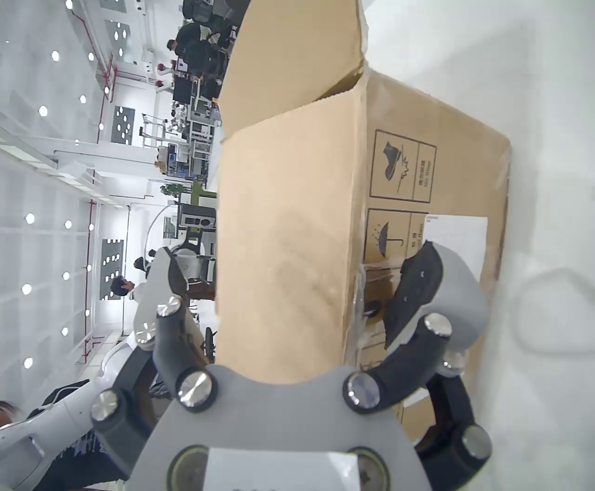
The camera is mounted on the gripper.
From this vantage point, how far off is the surface at x=439, y=306? I need it in meters. A rough figure will do. Tell me briefly.
Depth: 0.07 m.
The surface at x=517, y=382 is how far from the surface at x=148, y=354? I need it in meters. A rough figure will do. Answer in a sentence.
The distance is about 0.26 m.
Range to the surface at x=148, y=354? I need it in meters. A rough figure will do. Answer in a sentence.
I'd say 0.07 m.
Is it more than 10 m from the camera to the surface at x=125, y=62? Answer yes or no.
No
Measure the straight-line distance from the surface at x=421, y=130 to the surface at x=439, y=306. I need it in meters. A rough figure will do. Answer in a sentence.
They're about 0.10 m apart.
I'm trying to tell which is farther from the camera, the surface at x=475, y=260 or the surface at x=421, y=130. Answer in a sentence.
The surface at x=475, y=260, it's more distant.
Which is further into the scene, the surface at x=517, y=382 or the surface at x=181, y=224? Tell me briefly.
Probably the surface at x=181, y=224.
Estimate the distance that separates the surface at x=181, y=224 and the surface at x=475, y=260. I need it in meters. A rough figure will do. Answer in a sentence.
It comes to 0.41 m.
